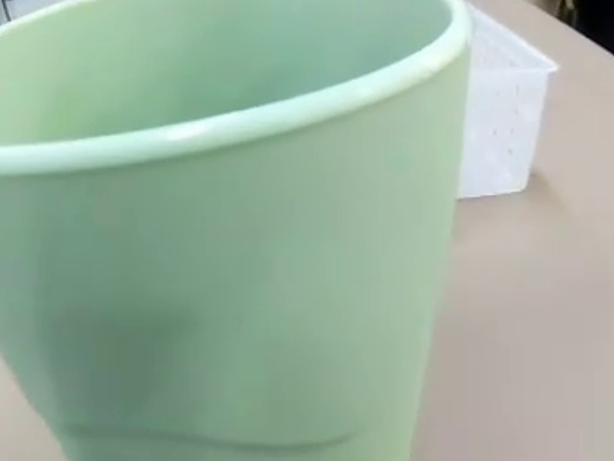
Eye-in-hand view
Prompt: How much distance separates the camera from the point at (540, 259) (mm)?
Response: I'd say 298mm.

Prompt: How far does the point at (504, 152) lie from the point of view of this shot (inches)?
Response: About 12.9in.

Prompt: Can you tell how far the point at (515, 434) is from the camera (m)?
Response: Estimated at 0.215m.

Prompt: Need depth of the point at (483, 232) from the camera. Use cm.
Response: It's 31.9cm away.

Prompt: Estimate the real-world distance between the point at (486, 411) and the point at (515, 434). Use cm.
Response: Just about 1.5cm.

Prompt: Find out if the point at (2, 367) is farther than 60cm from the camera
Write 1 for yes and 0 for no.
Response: 0

